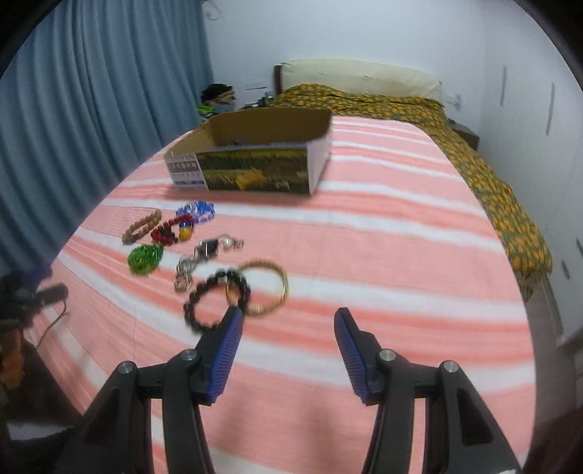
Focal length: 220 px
z offset the spot at x=246, y=222 from the spot at x=172, y=296 (centimeters) ... 7.3
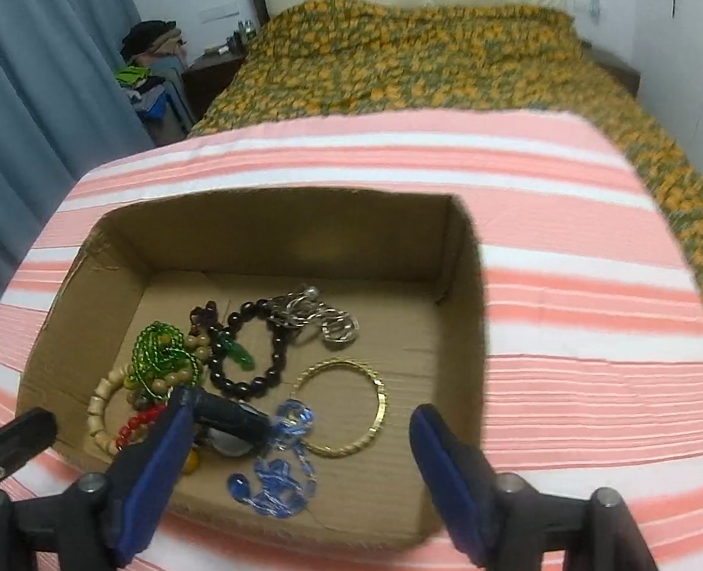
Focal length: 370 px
z offset the spot at x=521, y=233 from the spot at x=310, y=494 (centimeters) ... 11.7
